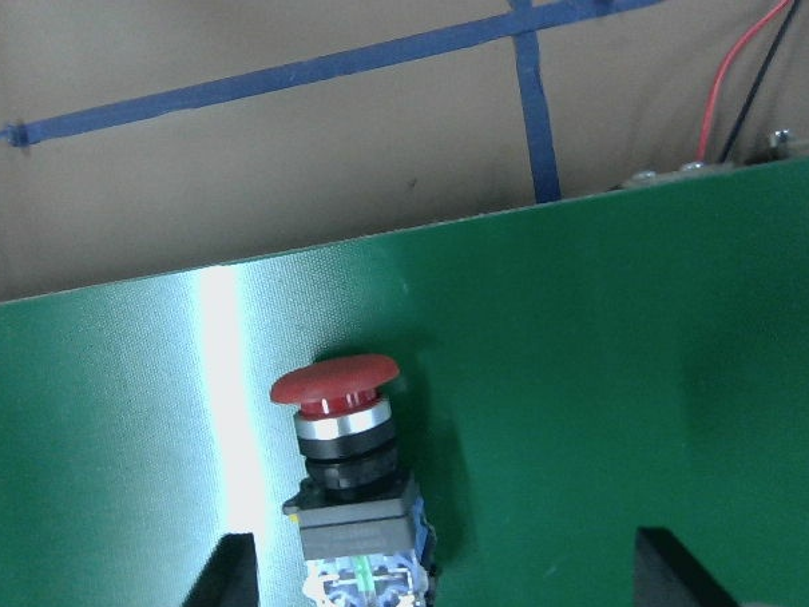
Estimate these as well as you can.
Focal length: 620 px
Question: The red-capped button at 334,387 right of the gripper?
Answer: No

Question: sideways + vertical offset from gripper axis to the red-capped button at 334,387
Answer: Left by 1.2 inches, up by 1.4 inches

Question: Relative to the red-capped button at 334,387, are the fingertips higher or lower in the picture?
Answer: Lower

